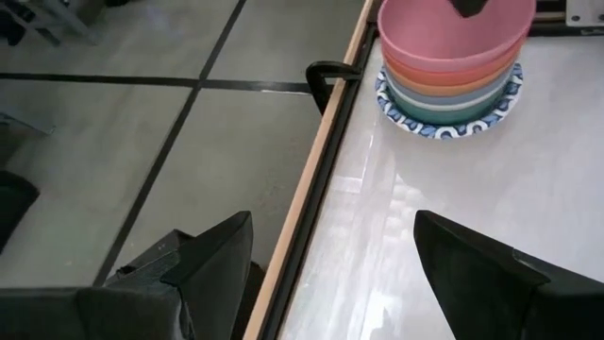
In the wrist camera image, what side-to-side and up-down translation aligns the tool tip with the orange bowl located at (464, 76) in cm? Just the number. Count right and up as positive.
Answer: 15.2, 4.2
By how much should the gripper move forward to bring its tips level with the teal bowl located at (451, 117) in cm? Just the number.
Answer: 27.1
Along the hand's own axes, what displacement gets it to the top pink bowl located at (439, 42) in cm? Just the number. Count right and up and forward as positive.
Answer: 14.0, 7.7, 27.4
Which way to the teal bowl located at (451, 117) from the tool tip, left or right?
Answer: right
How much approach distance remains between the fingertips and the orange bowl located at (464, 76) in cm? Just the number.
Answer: 22.7
